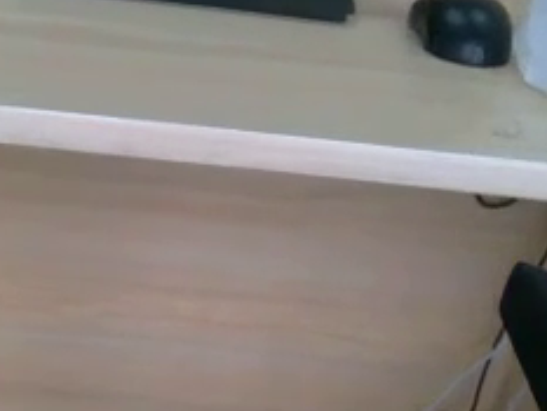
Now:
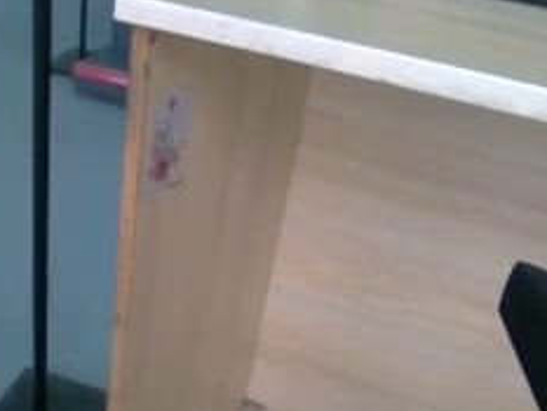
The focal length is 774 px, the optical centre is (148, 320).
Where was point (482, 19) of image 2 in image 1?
[52, 27]
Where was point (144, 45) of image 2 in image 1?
out of view
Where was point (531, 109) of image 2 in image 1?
[106, 144]
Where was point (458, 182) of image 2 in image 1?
[118, 175]
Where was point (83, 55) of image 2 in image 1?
out of view
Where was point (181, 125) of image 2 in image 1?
out of view
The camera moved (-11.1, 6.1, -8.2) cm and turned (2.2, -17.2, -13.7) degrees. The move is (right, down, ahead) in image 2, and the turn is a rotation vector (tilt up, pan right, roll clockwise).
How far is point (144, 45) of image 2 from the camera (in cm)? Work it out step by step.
Match in image 1: out of view, so can't triangulate
Depth ≈ 53.4 cm
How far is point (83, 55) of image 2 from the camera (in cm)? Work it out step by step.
Match in image 1: out of view, so can't triangulate
Depth ≈ 301.5 cm
